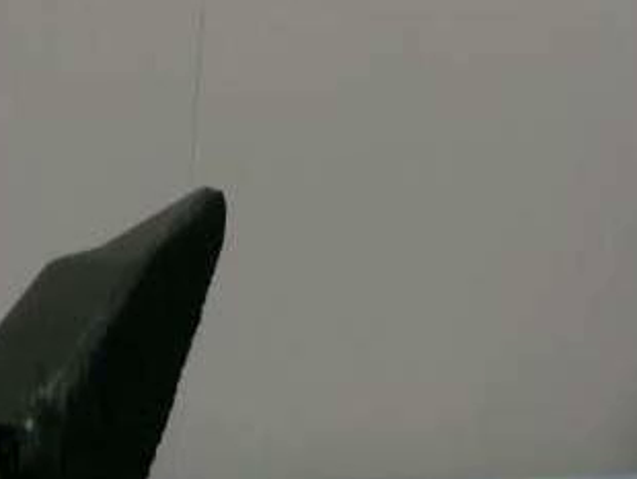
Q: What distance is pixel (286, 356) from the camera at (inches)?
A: Pixel (286, 356) sits about 23.4 in away.
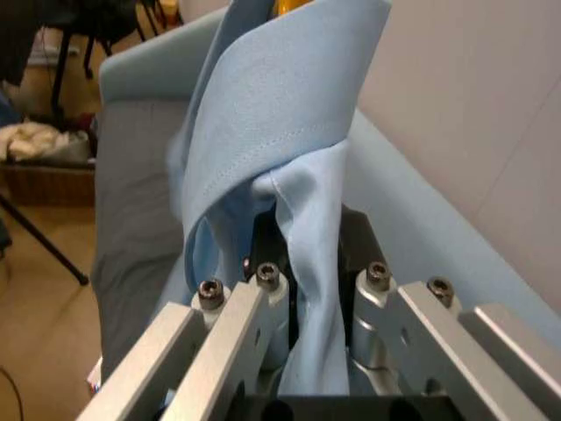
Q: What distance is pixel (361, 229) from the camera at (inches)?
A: Pixel (361, 229) sits about 4.7 in away.
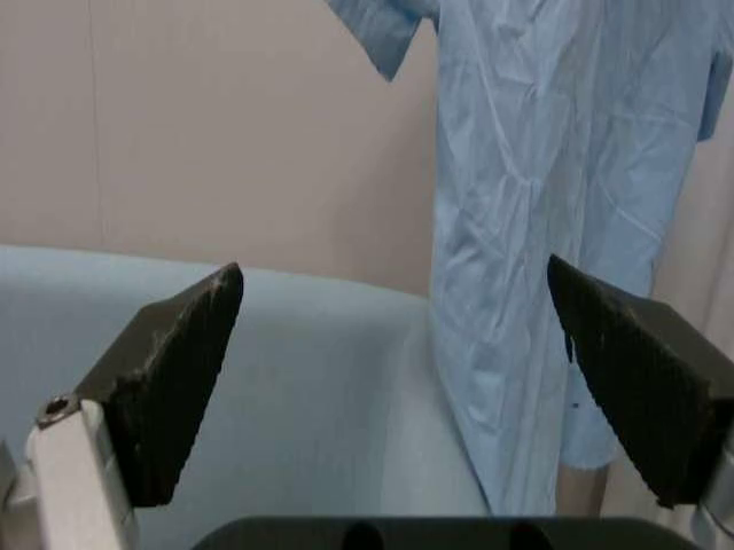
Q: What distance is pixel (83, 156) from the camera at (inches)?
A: Pixel (83, 156) sits about 26.7 in away.
